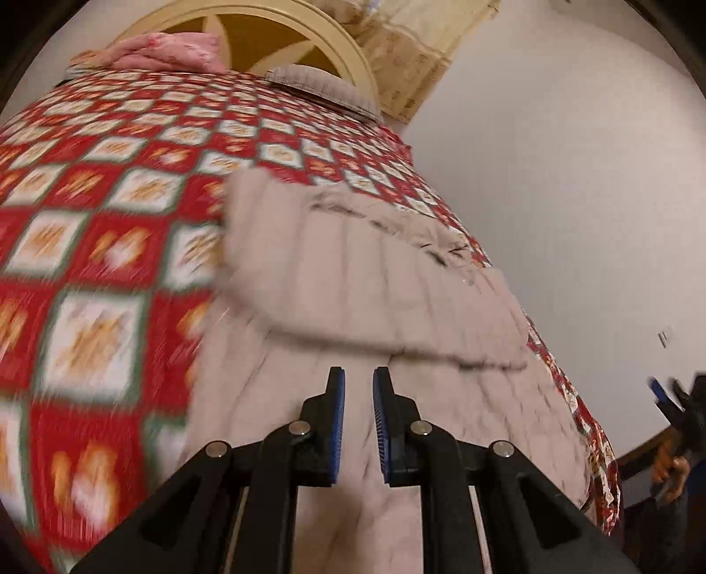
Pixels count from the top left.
farthest of the spot at (321, 157) and the spot at (177, 134): spot at (321, 157)
the spot at (456, 396) distance from viewpoint (m): 0.209
the spot at (436, 194) depth (m): 0.841
distance between the spot at (456, 396) and the spot at (369, 186) (m): 0.460
the spot at (574, 278) depth (from camera) (m): 1.055
depth of the spot at (369, 186) (m): 0.532
